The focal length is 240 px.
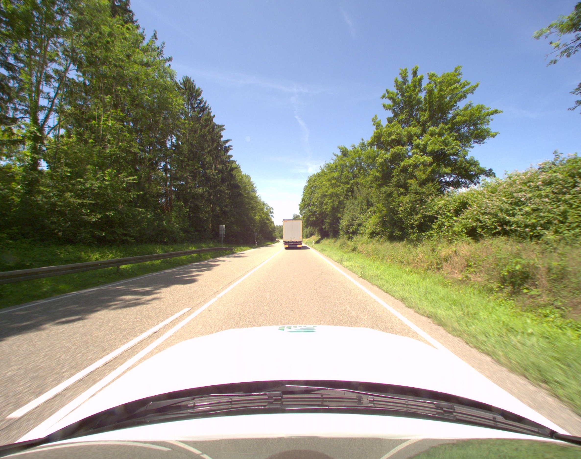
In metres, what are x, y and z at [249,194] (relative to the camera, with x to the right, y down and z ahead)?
(-7.37, -6.13, 43.08)

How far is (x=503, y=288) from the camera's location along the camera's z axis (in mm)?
6510

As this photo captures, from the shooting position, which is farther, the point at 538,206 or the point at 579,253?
the point at 538,206

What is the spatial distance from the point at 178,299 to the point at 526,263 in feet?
28.9

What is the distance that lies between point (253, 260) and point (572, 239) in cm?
1498

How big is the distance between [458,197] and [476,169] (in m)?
3.89

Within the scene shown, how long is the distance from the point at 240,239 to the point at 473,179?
39048mm

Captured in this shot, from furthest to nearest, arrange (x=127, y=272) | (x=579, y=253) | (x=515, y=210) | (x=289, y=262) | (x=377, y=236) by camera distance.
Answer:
(x=377, y=236)
(x=289, y=262)
(x=127, y=272)
(x=515, y=210)
(x=579, y=253)

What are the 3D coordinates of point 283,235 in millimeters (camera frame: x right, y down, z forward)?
(-887, 755, 30685)

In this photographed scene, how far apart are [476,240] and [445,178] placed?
32.1 feet

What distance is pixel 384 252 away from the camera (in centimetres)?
1582

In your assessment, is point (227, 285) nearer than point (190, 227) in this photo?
Yes

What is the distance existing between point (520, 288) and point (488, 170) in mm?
12246

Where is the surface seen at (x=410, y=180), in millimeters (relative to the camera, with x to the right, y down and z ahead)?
(6852, -2748, 13517)

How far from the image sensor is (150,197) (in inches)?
813

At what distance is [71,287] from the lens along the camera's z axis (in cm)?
757

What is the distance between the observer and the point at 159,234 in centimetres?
2079

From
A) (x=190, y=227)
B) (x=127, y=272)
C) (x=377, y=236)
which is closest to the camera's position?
(x=127, y=272)

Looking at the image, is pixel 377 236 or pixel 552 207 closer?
pixel 552 207

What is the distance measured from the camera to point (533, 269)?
5691mm

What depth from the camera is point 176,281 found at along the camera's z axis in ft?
28.9

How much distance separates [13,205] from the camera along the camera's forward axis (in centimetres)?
1054

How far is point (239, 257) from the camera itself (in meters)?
19.9
